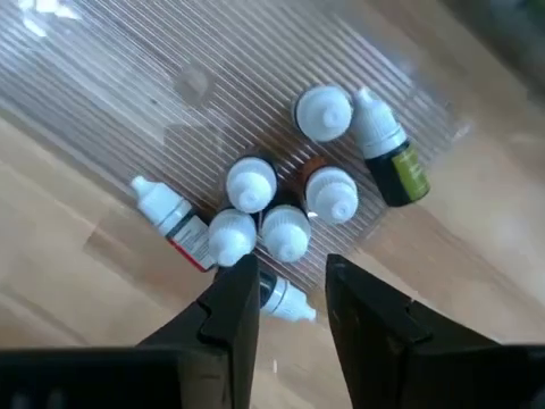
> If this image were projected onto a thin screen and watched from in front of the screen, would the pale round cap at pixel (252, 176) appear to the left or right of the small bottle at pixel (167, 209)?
Right
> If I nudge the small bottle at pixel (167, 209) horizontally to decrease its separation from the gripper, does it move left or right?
Right
